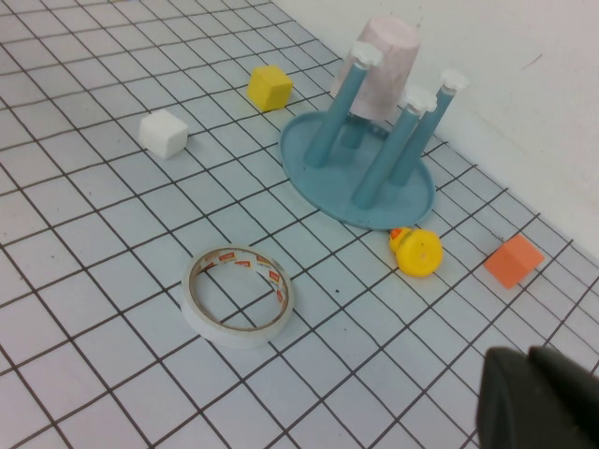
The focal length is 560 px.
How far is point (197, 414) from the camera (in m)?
0.394
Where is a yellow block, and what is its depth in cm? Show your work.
Position in the image: (269, 89)
Endpoints: (262, 110), (277, 67)
Size in pixels = √((277 − 262)² + (110 − 67)²) = 46 px
Actual size ≈ 5.5 cm
Depth = focal length × actual size ÷ size in pixels = 560 × 5.5 ÷ 46 = 67.0 cm
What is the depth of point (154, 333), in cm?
42.6
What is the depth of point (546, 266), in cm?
64.1
